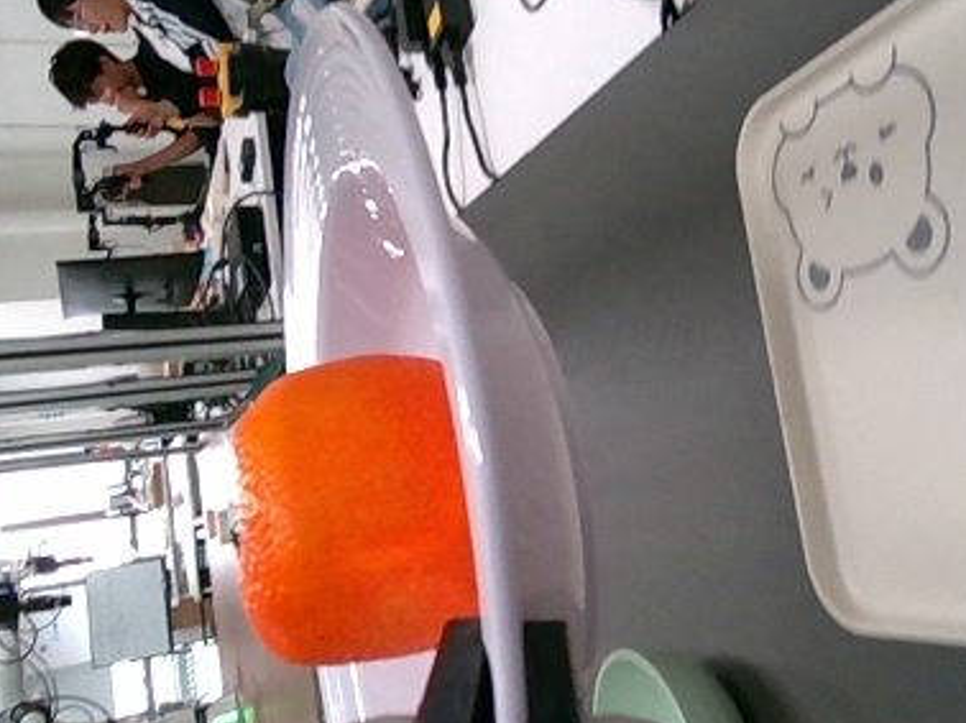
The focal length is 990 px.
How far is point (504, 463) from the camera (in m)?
0.142
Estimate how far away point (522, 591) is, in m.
0.142
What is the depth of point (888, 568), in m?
0.455
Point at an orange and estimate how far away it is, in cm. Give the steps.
Position in the image: (353, 532)
Opposite edges: (333, 362), (366, 659)
Size in the image = sqrt((366 - 333)^2 + (659 - 362)^2) = 299 px
True size ≈ 6.0 cm
Depth = focal length * true size / size in the image = 990 * 6.0 / 299 = 19.9 cm
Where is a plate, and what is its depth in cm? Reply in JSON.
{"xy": [387, 274], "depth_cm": 25.0}
